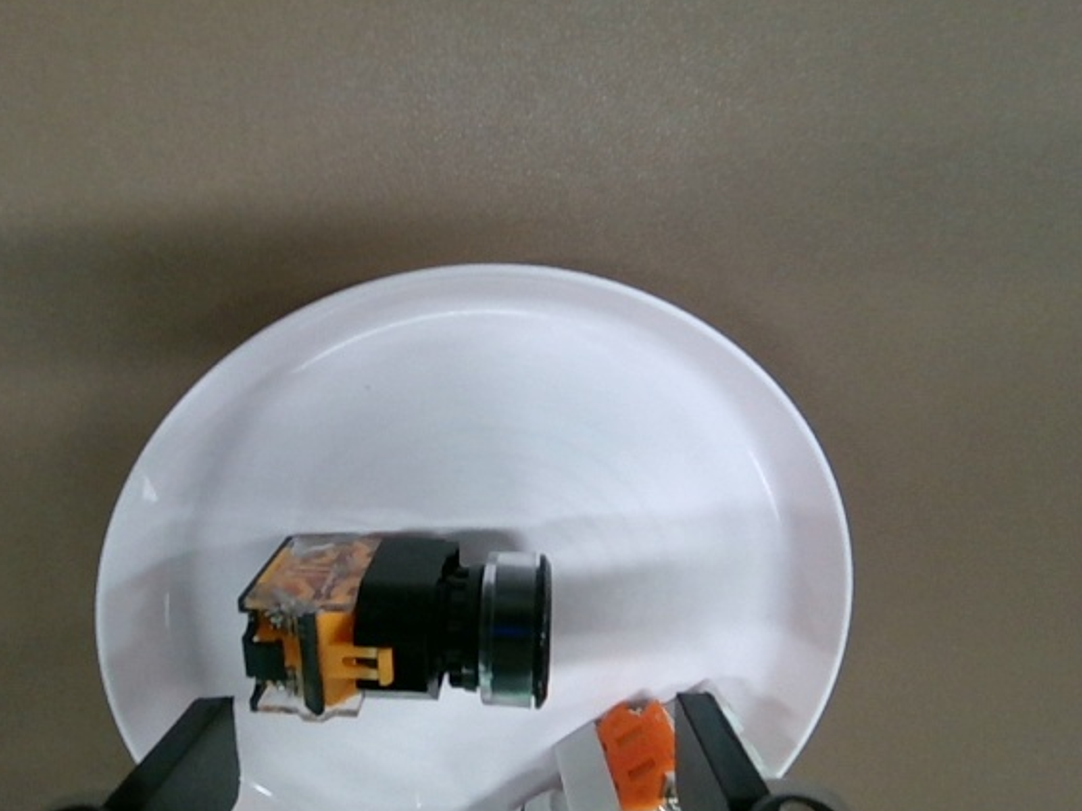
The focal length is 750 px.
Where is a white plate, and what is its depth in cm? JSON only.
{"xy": [510, 406], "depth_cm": 18.0}
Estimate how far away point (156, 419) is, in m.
0.18
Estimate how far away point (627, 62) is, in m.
0.16
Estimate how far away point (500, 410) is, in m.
0.18
